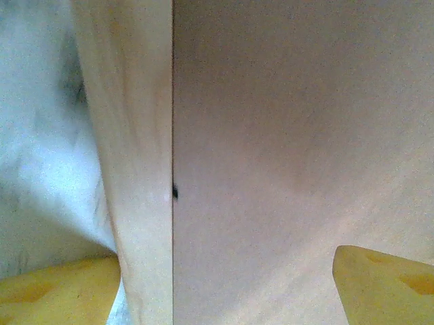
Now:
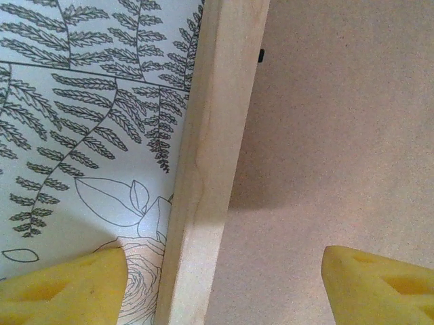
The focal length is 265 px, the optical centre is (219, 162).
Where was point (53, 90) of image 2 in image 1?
out of view
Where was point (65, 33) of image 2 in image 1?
out of view
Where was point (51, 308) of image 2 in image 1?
on the gripper
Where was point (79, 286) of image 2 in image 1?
on the gripper
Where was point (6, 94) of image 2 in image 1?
out of view
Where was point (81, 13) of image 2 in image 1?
out of view
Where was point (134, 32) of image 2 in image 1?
out of view
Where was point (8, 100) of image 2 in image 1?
out of view
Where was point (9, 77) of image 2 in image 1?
out of view
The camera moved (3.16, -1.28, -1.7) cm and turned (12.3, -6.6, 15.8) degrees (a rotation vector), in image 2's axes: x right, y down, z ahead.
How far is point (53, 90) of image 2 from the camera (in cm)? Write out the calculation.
Match in image 1: out of view, so can't triangulate
Estimated depth: about 7.2 cm
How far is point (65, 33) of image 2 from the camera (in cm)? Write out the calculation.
Match in image 1: out of view, so can't triangulate
Estimated depth: about 7.0 cm
